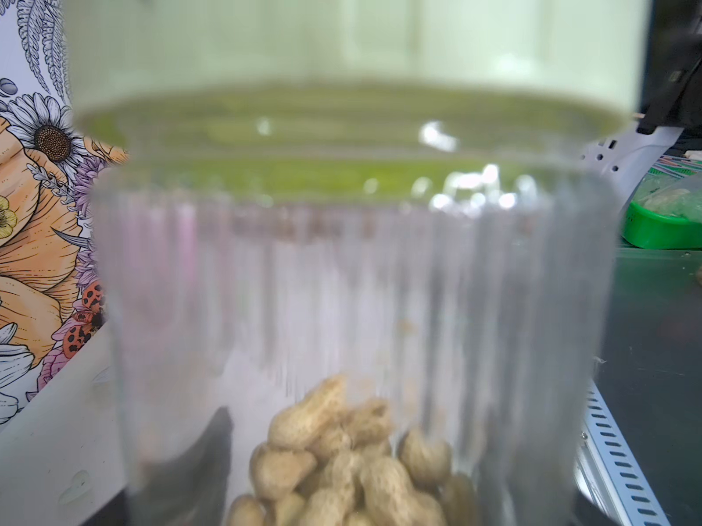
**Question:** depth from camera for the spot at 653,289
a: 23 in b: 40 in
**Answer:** a

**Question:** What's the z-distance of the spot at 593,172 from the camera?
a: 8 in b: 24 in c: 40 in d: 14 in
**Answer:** d

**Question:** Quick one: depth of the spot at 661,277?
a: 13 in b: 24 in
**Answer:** b

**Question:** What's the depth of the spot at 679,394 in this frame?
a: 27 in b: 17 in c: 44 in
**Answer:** b

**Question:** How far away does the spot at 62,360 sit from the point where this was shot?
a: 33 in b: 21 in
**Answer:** b

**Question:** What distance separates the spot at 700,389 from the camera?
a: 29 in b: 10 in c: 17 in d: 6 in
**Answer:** c

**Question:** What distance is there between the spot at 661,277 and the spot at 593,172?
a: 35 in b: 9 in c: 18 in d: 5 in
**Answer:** c

